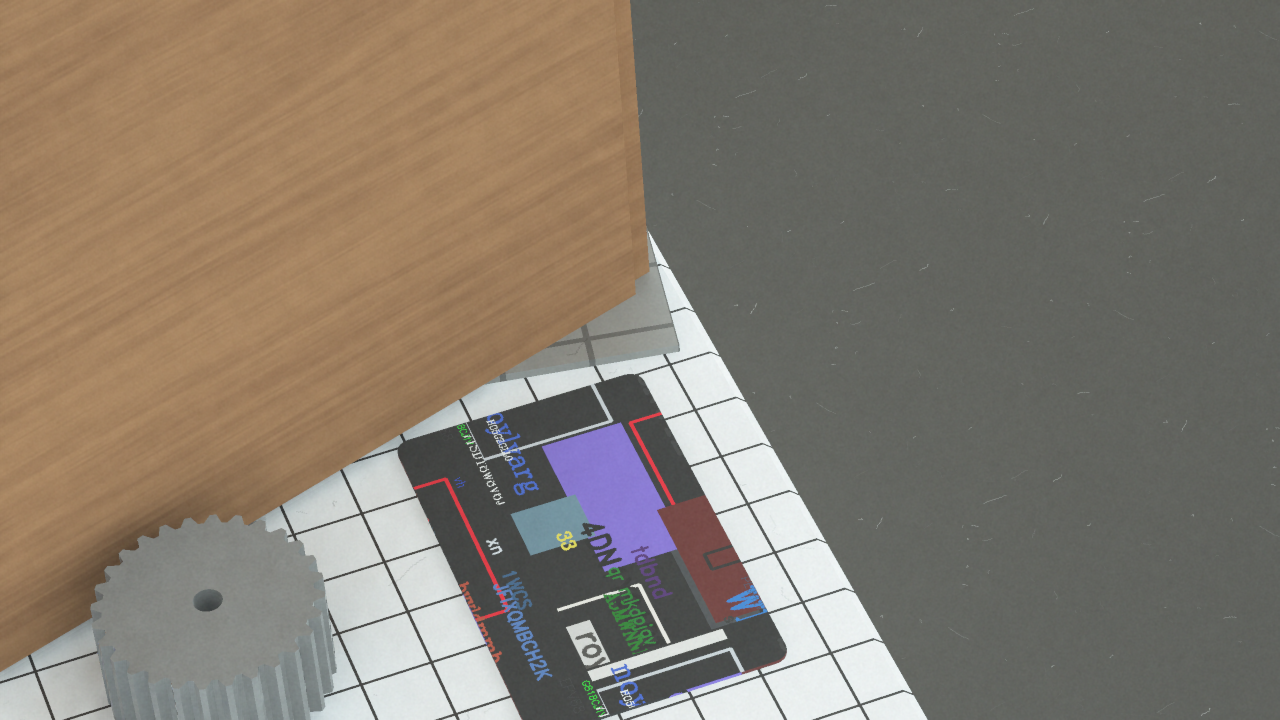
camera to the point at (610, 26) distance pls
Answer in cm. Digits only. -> 87.5
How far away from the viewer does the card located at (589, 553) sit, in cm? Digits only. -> 87.8
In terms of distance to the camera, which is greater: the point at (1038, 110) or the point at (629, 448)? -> point at (1038, 110)
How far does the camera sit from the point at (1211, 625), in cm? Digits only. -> 209.9
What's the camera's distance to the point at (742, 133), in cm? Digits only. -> 236.7
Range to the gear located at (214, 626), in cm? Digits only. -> 84.1
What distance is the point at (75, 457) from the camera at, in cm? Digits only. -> 84.2
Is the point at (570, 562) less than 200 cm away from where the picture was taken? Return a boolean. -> True
